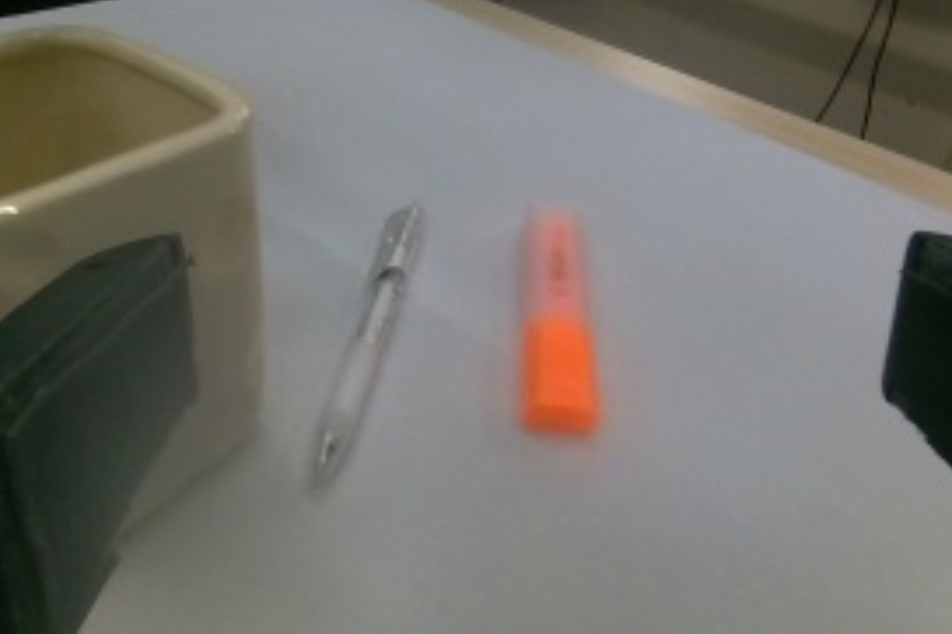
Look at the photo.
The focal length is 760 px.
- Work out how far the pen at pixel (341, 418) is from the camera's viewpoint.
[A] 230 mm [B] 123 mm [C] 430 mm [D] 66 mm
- [A]
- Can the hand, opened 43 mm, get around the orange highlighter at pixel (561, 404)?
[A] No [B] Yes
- [B]
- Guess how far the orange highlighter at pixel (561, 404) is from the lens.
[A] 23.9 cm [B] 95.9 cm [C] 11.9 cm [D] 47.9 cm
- [A]
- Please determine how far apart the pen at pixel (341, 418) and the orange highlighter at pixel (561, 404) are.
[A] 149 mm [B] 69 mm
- [B]
